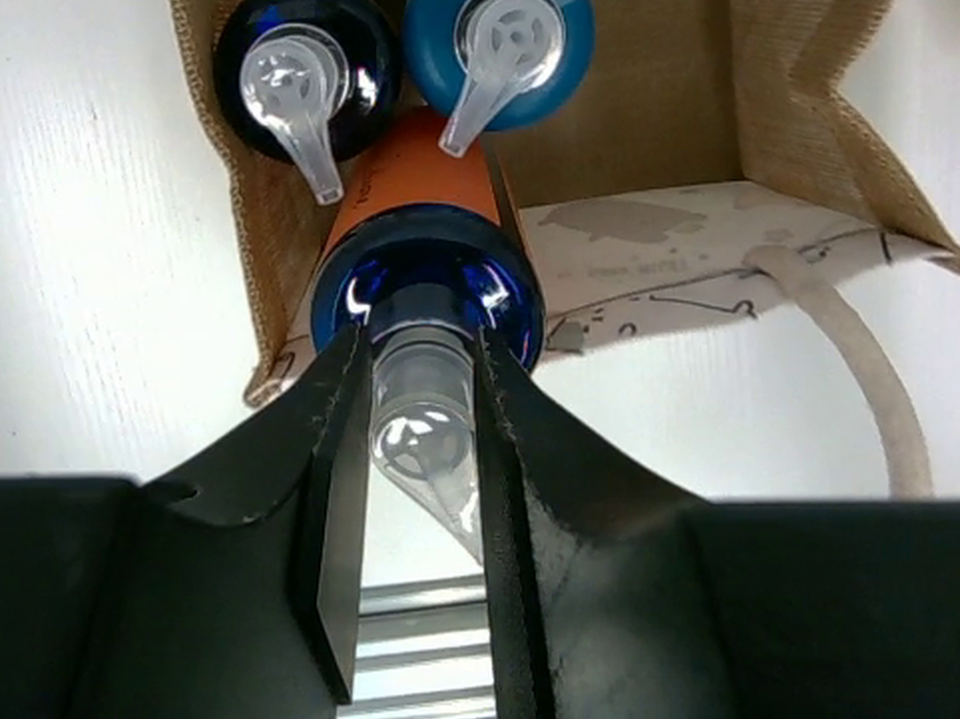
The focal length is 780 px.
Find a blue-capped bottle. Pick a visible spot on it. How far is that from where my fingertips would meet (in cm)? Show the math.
Where the fingertips would meet: at (419, 346), depth ~ 14.9 cm
Blue-capped bottle: at (309, 64), depth ~ 18.6 cm
Ahead = object depth - fingertip depth = 18.6 - 14.9 = 3.7 cm
Right of the fingertips ~ -2.6 cm
Down from the fingertips ~ -6.2 cm
Total distance = sqrt(ahead**2 + right**2 + down**2) = sqrt(3.7**2 + (-2.6)**2 + (-6.2)**2) = 7.7 cm
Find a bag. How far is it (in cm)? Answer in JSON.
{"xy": [708, 160], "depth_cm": 36.4}
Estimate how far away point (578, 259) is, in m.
0.272
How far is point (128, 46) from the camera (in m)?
0.356
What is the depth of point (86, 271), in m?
0.384
